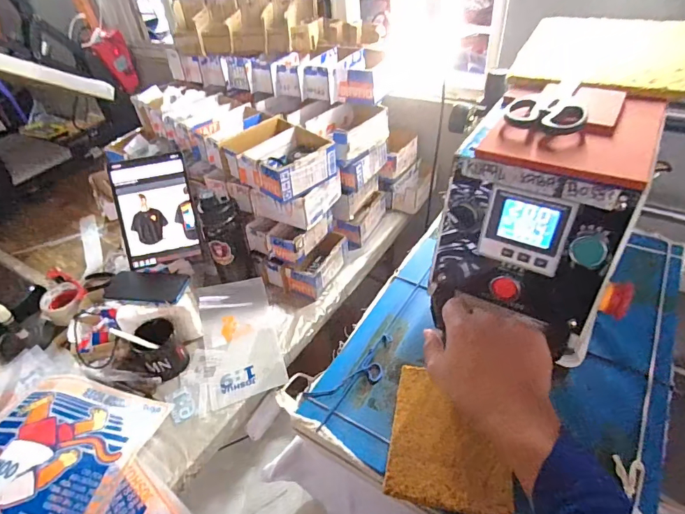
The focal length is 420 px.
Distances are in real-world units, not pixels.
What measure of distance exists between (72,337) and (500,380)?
892mm

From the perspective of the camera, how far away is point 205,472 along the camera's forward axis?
0.978 metres

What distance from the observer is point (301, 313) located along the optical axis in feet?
3.138

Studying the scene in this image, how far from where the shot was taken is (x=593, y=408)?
0.530 m

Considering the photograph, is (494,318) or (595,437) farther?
(595,437)

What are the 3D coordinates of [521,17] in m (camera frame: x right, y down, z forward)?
(0.389, -0.521, 0.918)

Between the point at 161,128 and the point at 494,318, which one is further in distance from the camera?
the point at 161,128

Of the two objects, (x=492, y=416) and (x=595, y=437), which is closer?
(x=492, y=416)

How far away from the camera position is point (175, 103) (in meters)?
1.079

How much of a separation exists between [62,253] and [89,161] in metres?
0.518

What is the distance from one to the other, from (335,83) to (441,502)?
2.794 ft

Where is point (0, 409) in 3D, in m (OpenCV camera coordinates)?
(-0.680, 0.304, 0.841)

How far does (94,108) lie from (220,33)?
1329mm

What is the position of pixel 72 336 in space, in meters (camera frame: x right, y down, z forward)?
(-0.573, 0.170, 0.897)

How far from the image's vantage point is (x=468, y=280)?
432mm

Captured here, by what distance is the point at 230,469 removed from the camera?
39.75 inches

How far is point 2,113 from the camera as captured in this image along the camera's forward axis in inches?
81.12

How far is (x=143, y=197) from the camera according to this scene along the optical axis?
95.0 centimetres

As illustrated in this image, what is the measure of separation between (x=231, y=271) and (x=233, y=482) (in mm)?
511

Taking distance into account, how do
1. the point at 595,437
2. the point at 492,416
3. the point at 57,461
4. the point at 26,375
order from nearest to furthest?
the point at 492,416, the point at 595,437, the point at 57,461, the point at 26,375

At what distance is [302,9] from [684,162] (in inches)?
48.13

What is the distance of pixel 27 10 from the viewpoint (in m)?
1.462

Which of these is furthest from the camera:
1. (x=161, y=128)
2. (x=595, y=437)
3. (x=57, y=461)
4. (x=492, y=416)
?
(x=161, y=128)
